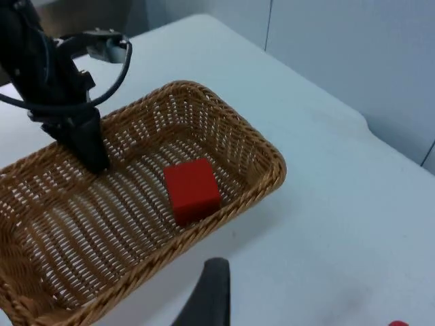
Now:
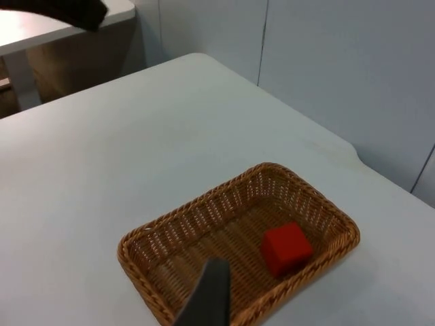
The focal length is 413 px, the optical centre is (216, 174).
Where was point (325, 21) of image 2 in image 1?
out of view
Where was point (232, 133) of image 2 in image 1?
[238, 102]
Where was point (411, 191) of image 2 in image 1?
[422, 163]
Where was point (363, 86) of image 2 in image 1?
[376, 52]
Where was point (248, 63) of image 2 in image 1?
[255, 26]
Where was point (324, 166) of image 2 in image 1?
[333, 137]
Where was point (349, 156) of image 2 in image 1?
[358, 127]
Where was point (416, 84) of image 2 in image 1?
[433, 51]
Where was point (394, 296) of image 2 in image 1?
[401, 272]
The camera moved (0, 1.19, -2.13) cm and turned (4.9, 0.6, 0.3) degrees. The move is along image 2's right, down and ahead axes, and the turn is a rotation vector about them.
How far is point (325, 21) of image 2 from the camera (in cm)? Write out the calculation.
Match in image 1: out of view, so can't triangulate
Depth ~ 76.3 cm
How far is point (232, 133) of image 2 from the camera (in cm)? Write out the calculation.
Match in image 1: (238, 102)
Lens distortion: small
Without the rotation = (238, 102) rotated by (-4.9, -0.6, -0.3) degrees = (233, 138)
Disparity in y = 138 - 133 = 5 px, too small to triangulate
Depth ~ 83.8 cm
